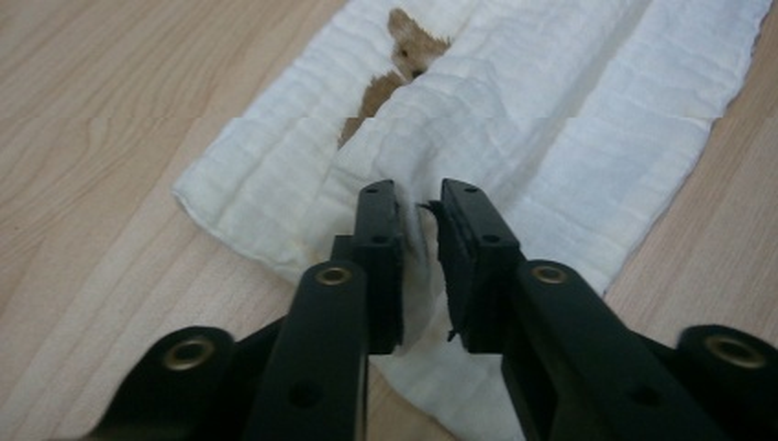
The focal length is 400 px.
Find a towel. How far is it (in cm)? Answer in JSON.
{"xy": [567, 101], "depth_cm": 14.3}
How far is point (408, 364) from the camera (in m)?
0.120
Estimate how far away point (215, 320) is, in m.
0.125
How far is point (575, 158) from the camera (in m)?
0.141
